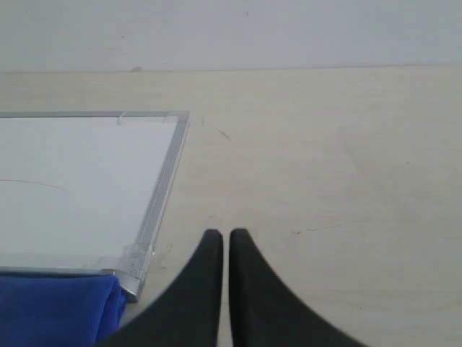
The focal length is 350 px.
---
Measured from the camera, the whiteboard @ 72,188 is sixteen inches away.
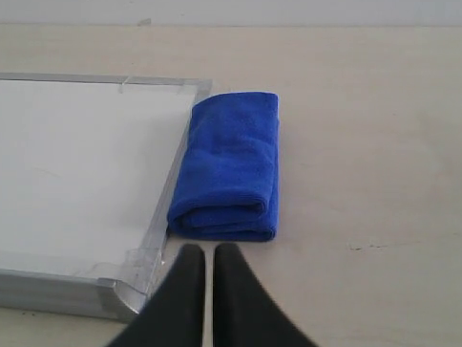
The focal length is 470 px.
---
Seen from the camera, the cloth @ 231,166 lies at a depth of fifteen inches.
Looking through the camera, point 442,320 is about twelve inches away.
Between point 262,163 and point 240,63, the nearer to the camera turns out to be point 262,163.
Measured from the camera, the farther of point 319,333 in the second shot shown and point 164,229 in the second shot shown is point 164,229 in the second shot shown.
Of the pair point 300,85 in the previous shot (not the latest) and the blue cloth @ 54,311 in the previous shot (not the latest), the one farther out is point 300,85 in the previous shot (not the latest).
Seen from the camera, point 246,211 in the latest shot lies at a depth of thirteen inches.
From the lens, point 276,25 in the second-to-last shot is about twenty-five inches away.
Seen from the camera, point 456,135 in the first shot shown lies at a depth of eighteen inches.
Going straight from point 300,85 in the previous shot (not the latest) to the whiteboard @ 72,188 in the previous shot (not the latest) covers sixteen inches.
